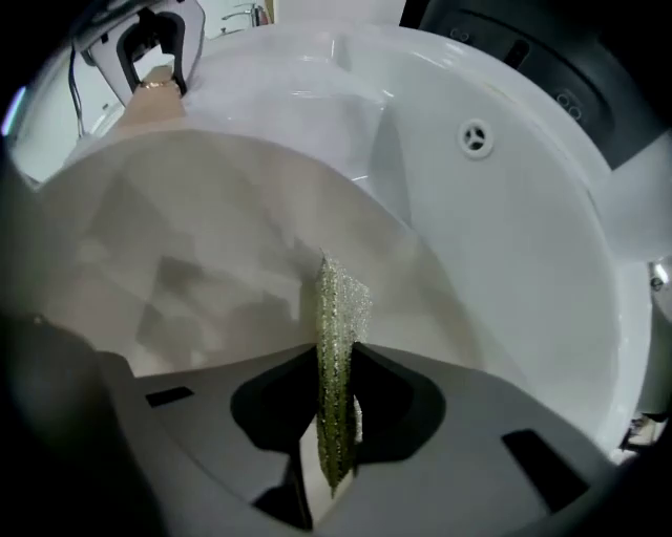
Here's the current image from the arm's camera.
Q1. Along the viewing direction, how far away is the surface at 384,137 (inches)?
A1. 5.3 in

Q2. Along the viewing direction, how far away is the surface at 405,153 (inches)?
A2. 5.0 in

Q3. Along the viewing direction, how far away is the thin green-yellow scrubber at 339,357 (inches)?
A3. 3.3 in

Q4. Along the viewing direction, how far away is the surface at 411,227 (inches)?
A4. 6.0 in

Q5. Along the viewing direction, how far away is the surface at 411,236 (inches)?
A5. 5.6 in

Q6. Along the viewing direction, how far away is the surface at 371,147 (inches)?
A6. 5.9 in

